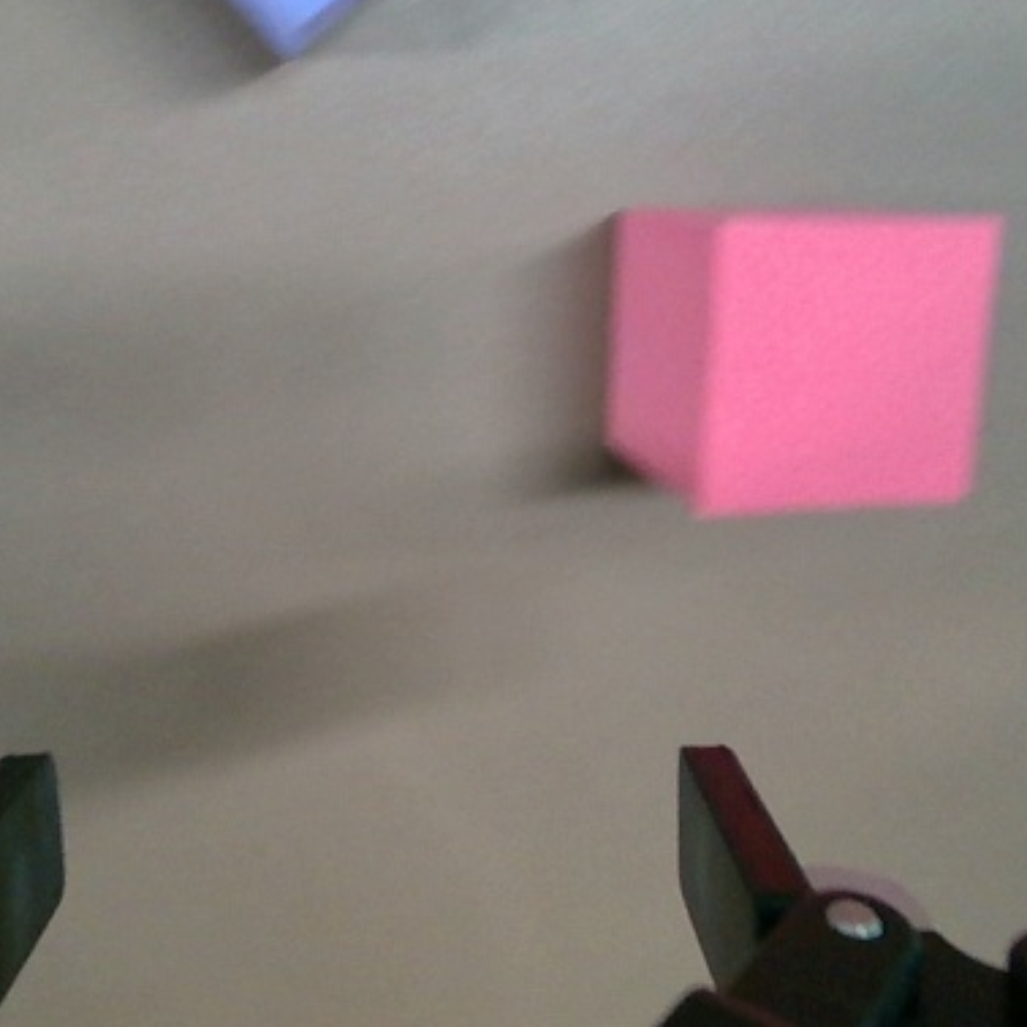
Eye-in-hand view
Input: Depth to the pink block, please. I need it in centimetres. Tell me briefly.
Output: From where the picture was taken, the pink block is about 20.8cm away.
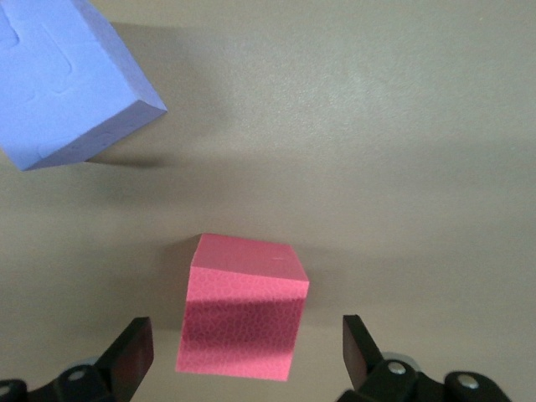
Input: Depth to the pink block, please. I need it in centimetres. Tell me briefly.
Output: From where the picture was taken, the pink block is about 16.2cm away.
